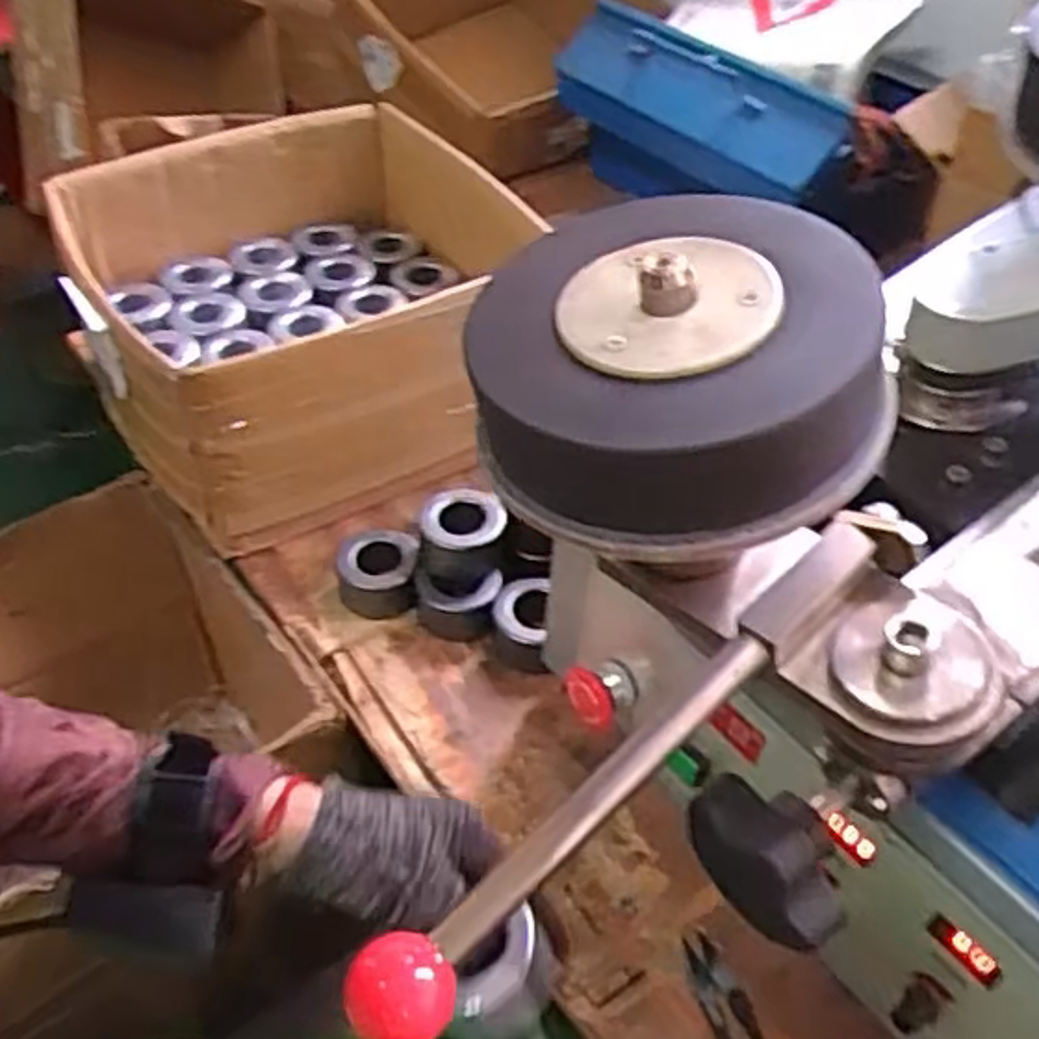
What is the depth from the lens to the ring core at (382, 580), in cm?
76.0
